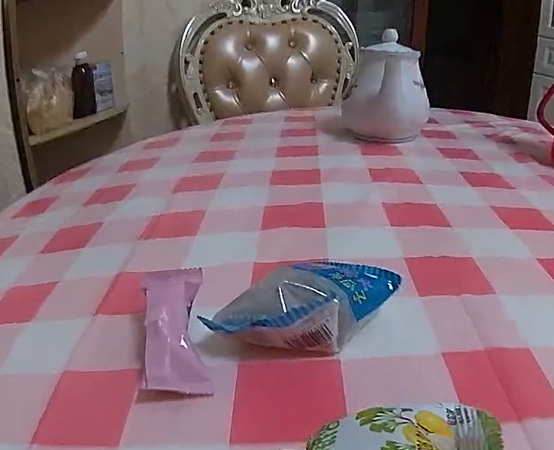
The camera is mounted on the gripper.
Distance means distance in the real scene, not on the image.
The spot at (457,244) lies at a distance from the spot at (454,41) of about 2021mm.
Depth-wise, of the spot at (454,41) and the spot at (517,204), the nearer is the spot at (517,204).
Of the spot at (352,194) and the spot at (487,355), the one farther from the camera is the spot at (352,194).
